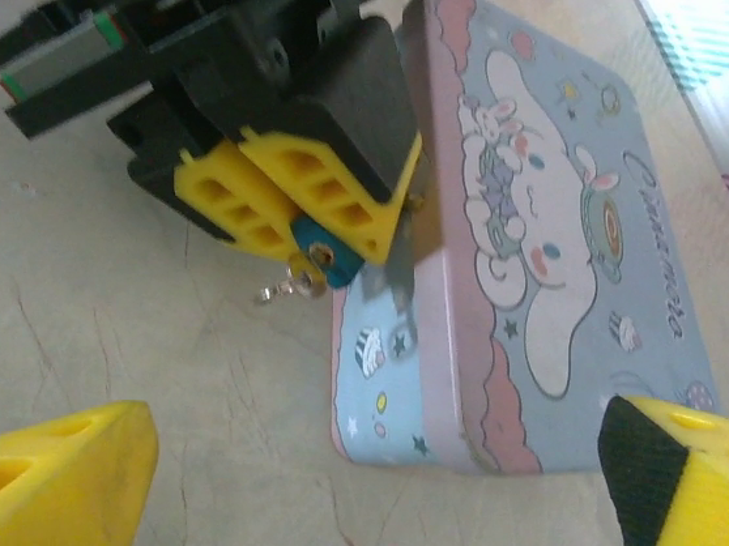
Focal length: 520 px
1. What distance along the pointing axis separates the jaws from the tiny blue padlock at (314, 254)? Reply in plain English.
The approach-axis offset between the TCP and the tiny blue padlock at (314, 254) is 0.060 m.
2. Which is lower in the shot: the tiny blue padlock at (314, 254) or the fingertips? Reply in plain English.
The fingertips are lower in the shot.
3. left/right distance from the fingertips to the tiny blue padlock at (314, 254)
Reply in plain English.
Measured left/right from the fingertips, the tiny blue padlock at (314, 254) sits 0.018 m left.
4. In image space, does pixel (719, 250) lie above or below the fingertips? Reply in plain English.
Pixel (719, 250) appears above the fingertips in the picture.
